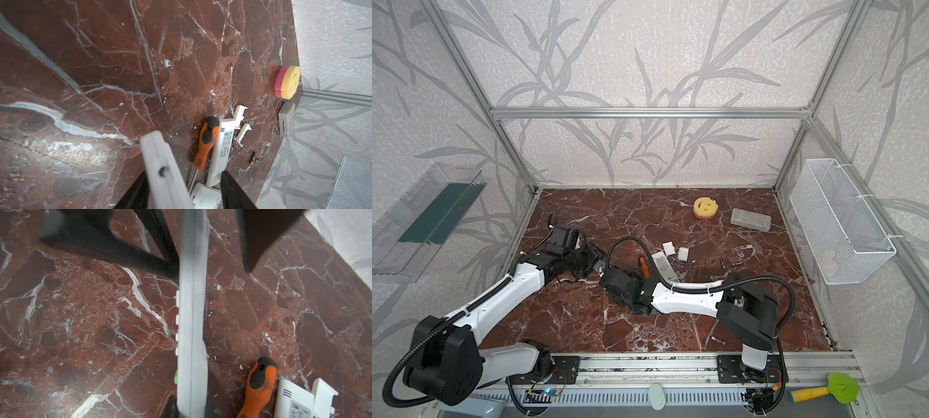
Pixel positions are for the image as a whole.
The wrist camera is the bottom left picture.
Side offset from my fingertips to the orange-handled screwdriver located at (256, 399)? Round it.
Right 9 centimeters
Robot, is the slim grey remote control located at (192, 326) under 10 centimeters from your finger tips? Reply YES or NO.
YES
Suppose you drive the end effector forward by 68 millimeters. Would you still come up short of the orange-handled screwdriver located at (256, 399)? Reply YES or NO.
NO
